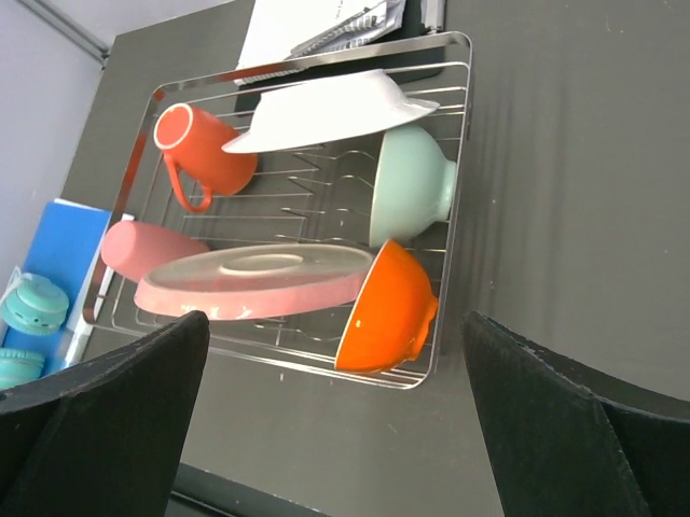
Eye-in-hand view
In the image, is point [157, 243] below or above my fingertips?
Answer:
above
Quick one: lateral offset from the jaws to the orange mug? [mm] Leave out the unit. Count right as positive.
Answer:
-163
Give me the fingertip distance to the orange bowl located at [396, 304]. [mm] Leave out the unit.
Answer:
161
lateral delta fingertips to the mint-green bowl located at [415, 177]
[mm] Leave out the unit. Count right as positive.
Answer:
60
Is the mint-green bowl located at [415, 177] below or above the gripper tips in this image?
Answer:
above
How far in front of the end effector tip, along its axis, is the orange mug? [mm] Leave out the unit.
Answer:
318
